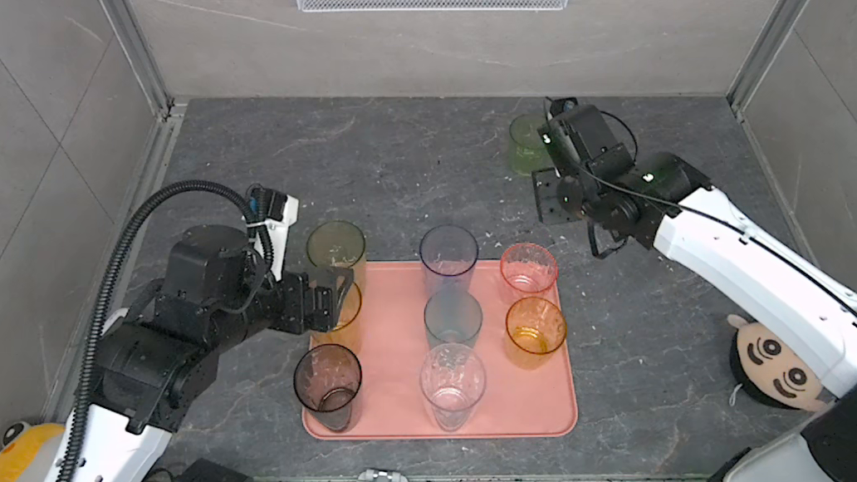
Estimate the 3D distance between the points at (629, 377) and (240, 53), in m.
0.894
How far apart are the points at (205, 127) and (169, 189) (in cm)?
71.0
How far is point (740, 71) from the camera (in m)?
1.232
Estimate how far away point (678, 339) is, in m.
0.914
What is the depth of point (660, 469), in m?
0.801
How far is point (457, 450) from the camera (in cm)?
81.3
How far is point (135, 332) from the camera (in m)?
0.488
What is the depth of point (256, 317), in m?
0.583
